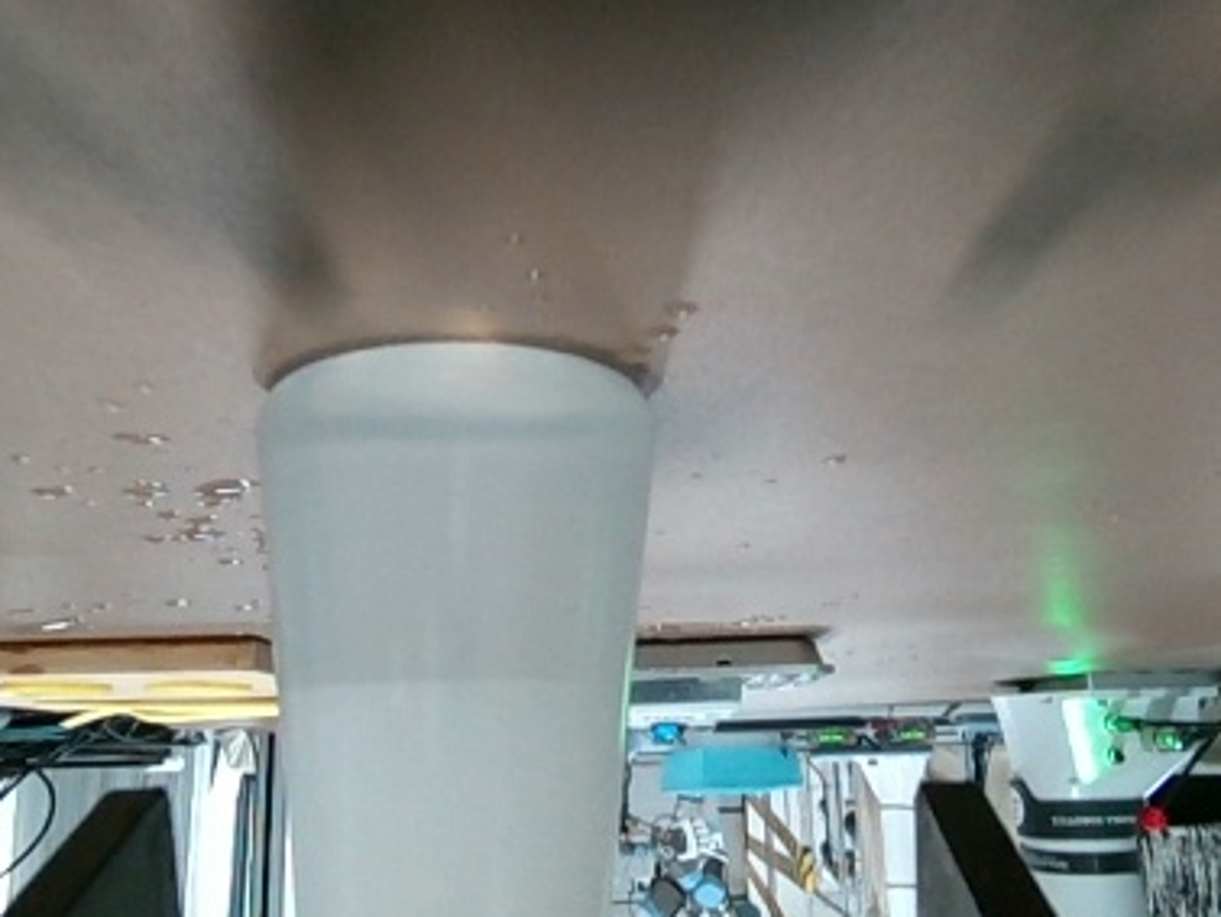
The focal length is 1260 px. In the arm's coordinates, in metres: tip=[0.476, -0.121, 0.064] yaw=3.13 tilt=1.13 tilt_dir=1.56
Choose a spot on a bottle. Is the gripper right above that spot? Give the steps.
Bottle: at (461, 662)
Going straight down, the gripper lands at: (552, 304)
Error right in the image ≈ -0.015 m
Error up in the image ≈ -0.022 m
Image right, in the arm's axes = (cos(yaw), sin(yaw)) = (cos(3.13), sin(3.13)) = (-1.000, 0.012)
Image up, in the arm's axes = (-sin(yaw), cos(yaw)) = (-0.012, -1.000)
Move = error right × image right + error up × image up = -0.015 × (-1.000, 0.012) + (-0.022) × (-0.012, -1.000) = (0.015, 0.022) m
Goal = tip + move = (0.476, -0.121) + (0.015, 0.022) = (0.491, -0.099) m
Length of the move = √(0.015² + 0.022²) = 0.027 m
Lined up (within 0.02 m)? 0.027 ≥ 0.02, so no
